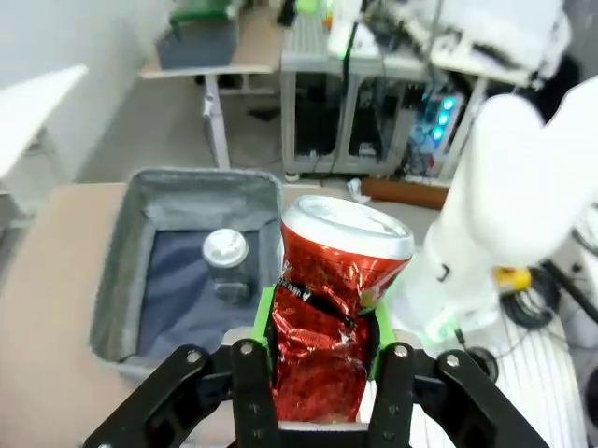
camera depth of the red can seen at 340,253 = 11.6 cm
measured depth of the surface at 193,97 = 239.7 cm
the surface at 87,55 → the surface at 242,158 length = 139.8 cm
the surface at 455,377 or the surface at 285,320 in front = The surface at 455,377
3D dist the red can seen at 340,253 to the surface at 455,377 = 5.7 cm
distance from camera to the surface at 242,158 = 194.0 cm
